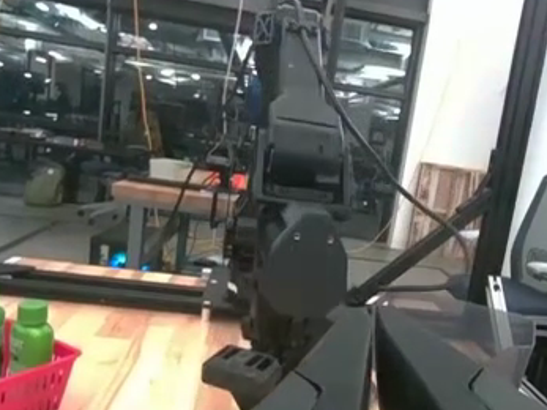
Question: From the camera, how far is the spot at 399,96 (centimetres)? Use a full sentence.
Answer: The spot at 399,96 sits 415 cm from the camera.

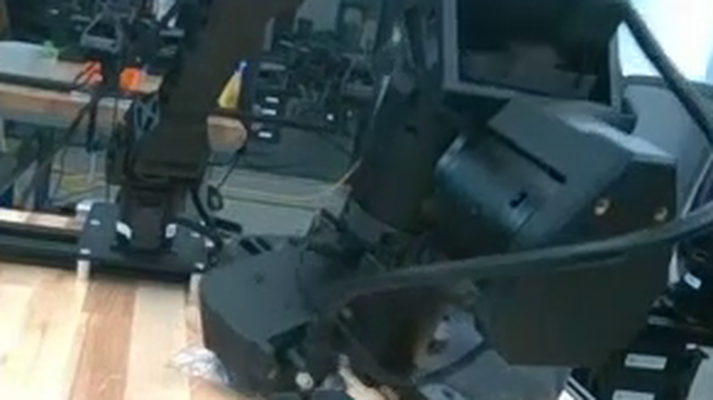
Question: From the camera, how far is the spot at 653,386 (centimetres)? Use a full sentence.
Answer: The spot at 653,386 sits 89 cm from the camera.

